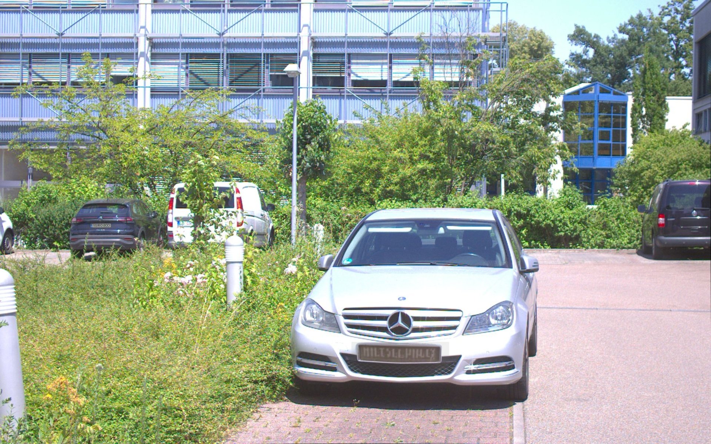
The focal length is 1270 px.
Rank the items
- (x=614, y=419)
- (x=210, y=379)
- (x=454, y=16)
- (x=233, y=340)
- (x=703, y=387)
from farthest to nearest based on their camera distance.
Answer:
(x=454, y=16)
(x=703, y=387)
(x=233, y=340)
(x=614, y=419)
(x=210, y=379)

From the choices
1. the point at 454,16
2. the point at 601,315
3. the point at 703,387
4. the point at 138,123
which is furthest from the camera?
the point at 454,16

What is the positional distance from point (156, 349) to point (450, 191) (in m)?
27.2

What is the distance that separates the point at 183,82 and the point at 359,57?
21.7 feet

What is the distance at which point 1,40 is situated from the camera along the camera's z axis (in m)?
47.1

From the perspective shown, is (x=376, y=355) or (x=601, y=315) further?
(x=601, y=315)

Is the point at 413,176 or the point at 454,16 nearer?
the point at 413,176

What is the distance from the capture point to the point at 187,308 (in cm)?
1101

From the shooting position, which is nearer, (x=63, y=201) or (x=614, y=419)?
(x=614, y=419)

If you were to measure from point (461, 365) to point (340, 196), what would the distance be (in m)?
27.5

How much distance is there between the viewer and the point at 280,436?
27.1 feet

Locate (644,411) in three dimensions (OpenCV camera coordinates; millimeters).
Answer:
(2109, 1398, 9196)

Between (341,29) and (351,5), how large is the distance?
3.08 ft

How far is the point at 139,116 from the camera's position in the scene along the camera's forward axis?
126 ft

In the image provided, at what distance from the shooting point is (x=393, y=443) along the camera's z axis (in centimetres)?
810

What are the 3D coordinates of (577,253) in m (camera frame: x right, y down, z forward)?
(5.72, 0.91, 32.42)

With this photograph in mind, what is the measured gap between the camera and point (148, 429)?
22.7ft

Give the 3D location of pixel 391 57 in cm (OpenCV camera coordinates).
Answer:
(138, -573, 4573)

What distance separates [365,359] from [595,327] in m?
6.88

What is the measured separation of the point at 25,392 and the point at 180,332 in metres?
3.46

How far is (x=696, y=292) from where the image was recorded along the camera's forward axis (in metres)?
21.0

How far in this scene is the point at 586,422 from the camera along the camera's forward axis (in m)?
8.83

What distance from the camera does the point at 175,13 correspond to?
46.7 metres
